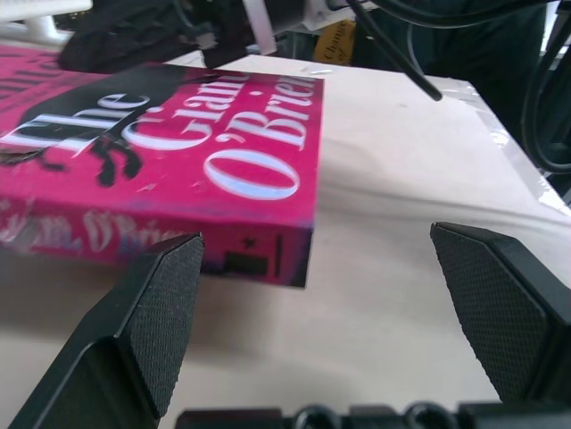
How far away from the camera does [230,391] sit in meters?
0.122

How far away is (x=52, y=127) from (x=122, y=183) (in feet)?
0.195

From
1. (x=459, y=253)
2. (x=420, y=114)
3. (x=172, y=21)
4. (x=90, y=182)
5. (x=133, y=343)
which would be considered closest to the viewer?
(x=133, y=343)

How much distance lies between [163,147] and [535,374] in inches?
5.44

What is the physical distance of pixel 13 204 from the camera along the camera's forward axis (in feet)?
0.366

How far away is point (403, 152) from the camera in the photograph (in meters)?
0.302

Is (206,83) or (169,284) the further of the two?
(206,83)

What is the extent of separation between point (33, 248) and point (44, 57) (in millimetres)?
169

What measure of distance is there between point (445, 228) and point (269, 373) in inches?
3.15

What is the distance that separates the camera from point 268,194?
4.86 inches

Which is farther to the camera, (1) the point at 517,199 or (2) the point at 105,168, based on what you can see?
(1) the point at 517,199

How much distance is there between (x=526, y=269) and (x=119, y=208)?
110 mm

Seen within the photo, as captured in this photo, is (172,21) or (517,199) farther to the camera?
(517,199)

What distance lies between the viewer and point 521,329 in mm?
66

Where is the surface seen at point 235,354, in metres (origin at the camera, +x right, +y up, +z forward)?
(-0.019, -0.052, 0.133)

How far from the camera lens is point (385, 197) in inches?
9.36

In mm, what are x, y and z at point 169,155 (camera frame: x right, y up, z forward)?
(-46, 25, 140)

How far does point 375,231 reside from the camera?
206 mm

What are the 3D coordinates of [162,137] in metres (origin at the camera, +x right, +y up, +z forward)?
(-0.053, 0.034, 0.151)

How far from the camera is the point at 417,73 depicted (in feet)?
0.729

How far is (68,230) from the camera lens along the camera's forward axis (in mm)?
114

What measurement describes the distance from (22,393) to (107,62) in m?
0.172

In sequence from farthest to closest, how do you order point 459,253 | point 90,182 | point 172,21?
point 172,21, point 90,182, point 459,253
